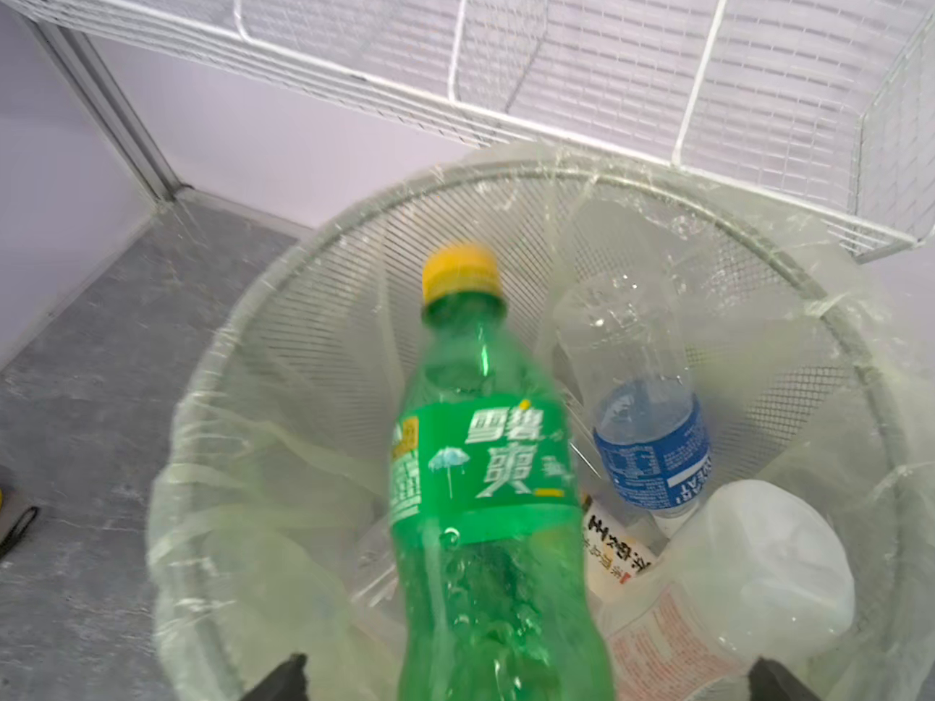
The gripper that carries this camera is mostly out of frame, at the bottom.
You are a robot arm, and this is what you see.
To line the gripper up with the blue-label bottle near (649, 415), it needs to move 60 mm to the right.
Ignoring sideways offset, the green bottle near (487, 534) is ahead of the fingertips along the gripper's axis by 47 mm.
Along where the gripper points, the separation between its tips and the white bottle near (749, 588) is 55 mm.
